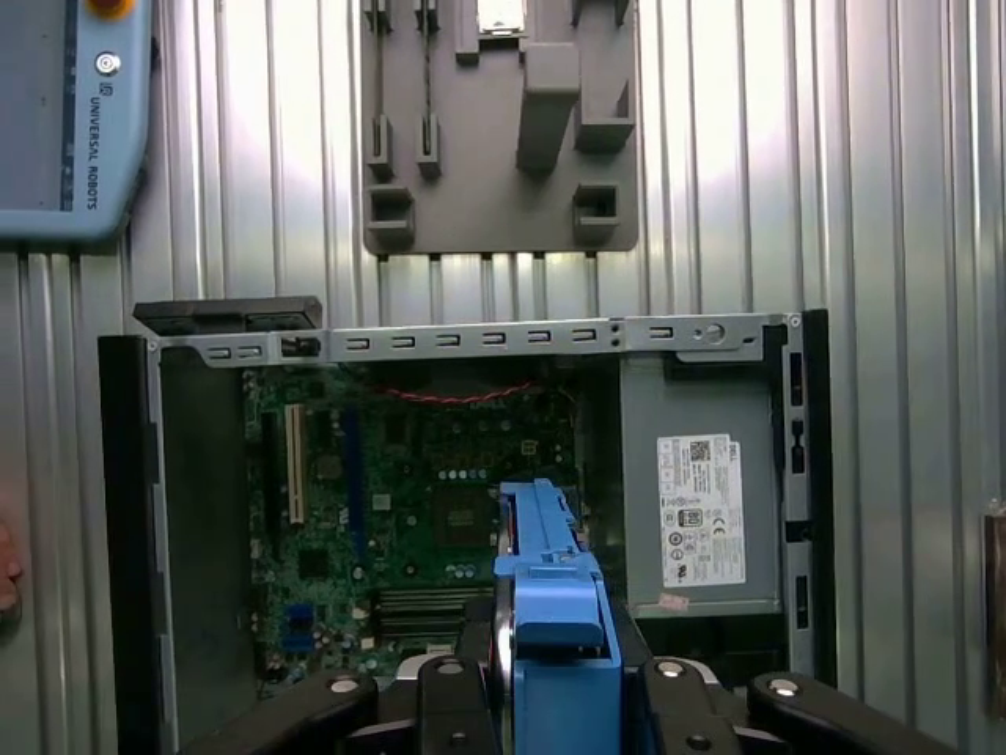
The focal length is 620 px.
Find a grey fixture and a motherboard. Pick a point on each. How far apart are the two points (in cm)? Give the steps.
Grey fixture: at (503, 140), depth ≈ 46.7 cm
Motherboard: at (395, 505), depth ≈ 46.0 cm
Gap in the image plane ≈ 28.5 cm
Depth gap = 46.7 − 46.0 = 0.7 cm
Distance = √(gap in the image plane² + depth gap²) = √(28.5² + 0.7²) = 28.5 cm
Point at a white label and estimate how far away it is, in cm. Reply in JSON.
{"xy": [700, 505], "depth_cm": 31.8}
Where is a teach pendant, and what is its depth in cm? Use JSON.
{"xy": [71, 125], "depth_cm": 43.9}
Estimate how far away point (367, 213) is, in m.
0.43
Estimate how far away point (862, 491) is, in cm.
47.5
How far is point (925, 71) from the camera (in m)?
0.47
